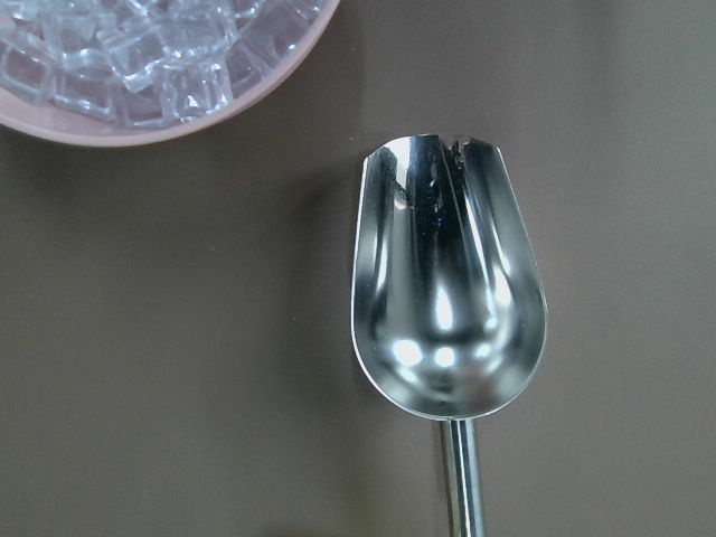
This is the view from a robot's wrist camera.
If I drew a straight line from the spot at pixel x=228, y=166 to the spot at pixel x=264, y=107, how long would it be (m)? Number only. 0.038
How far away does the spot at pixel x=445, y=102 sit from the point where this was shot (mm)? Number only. 282
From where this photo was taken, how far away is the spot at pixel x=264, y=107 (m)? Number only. 0.284
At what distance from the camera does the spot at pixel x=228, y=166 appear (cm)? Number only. 28.8
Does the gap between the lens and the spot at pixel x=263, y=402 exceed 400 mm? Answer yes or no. No.
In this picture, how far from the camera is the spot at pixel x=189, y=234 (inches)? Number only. 11.6
